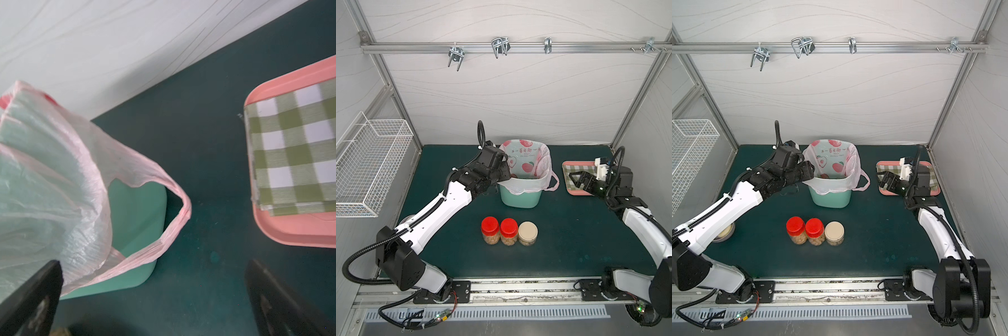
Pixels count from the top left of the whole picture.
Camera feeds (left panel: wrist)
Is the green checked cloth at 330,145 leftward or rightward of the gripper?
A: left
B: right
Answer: B
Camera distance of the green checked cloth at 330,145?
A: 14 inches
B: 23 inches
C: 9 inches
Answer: C
